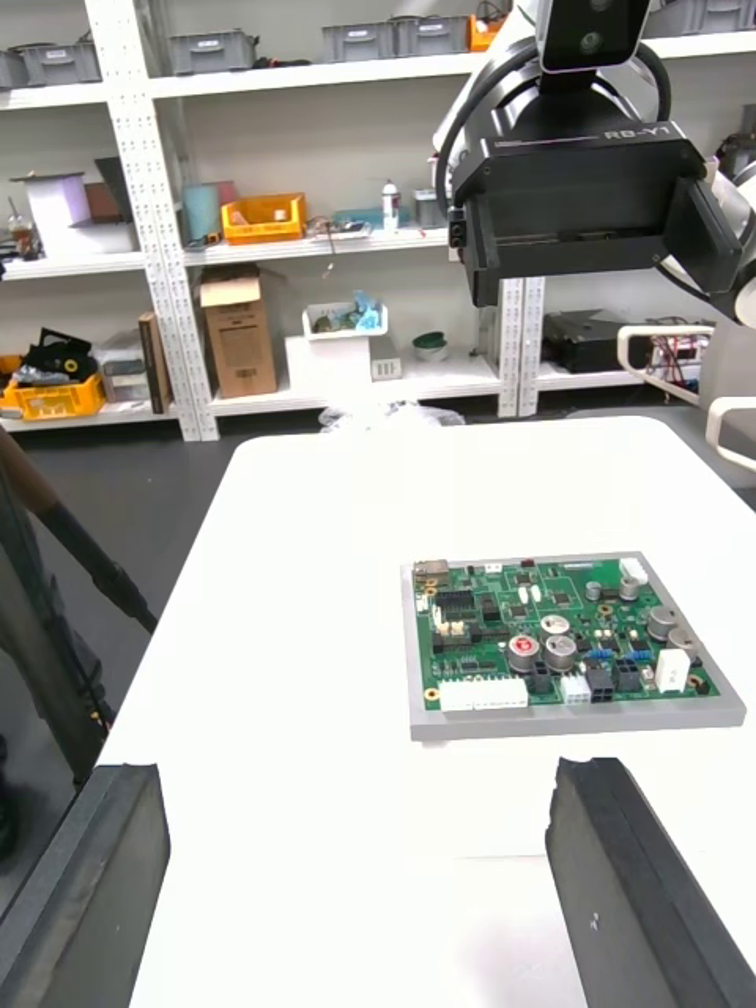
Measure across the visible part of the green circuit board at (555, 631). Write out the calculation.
Physical size ≈ 17.4 cm
Edges: (418, 636), (685, 627)
Size in the image = √((685 − 418)² + (636 − 627)²) = 267 px
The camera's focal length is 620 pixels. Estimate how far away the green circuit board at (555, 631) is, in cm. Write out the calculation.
Depth = focal length × physical size / size in the image = 620 × 17.4 / 267 = 40.4 cm
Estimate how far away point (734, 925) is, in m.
0.389
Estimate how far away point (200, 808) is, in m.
0.483
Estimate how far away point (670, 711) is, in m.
0.361
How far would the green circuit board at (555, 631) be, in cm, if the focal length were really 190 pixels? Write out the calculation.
Depth = focal length × physical size / size in the image = 190 × 17.4 / 267 = 12.4 cm
